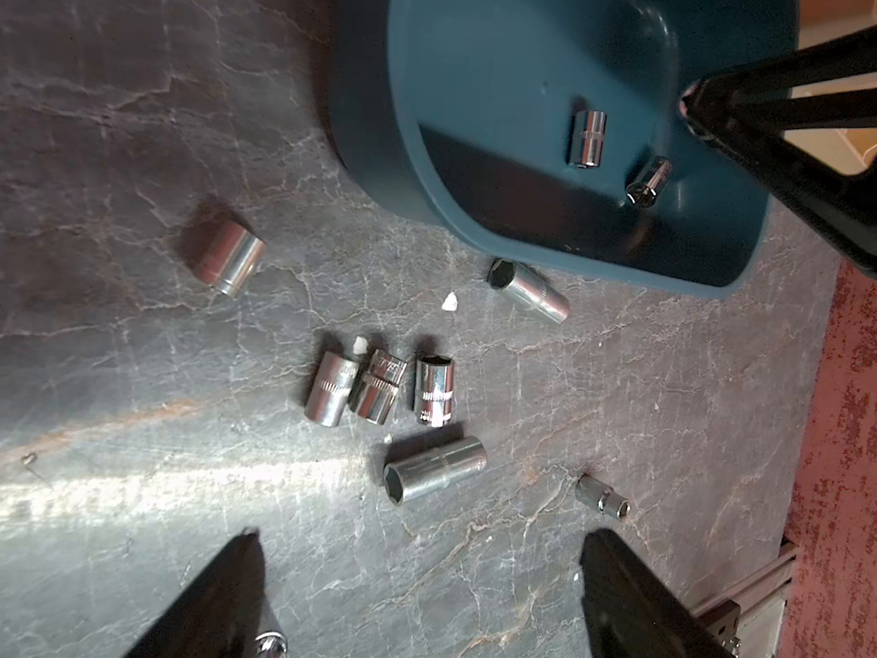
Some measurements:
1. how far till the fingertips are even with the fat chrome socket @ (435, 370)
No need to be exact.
Around 0.10 m forward.
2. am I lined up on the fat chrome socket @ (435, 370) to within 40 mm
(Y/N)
Y.
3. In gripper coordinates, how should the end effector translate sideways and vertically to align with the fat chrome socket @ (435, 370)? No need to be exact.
You'd move 0.01 m right and 0.03 m down.
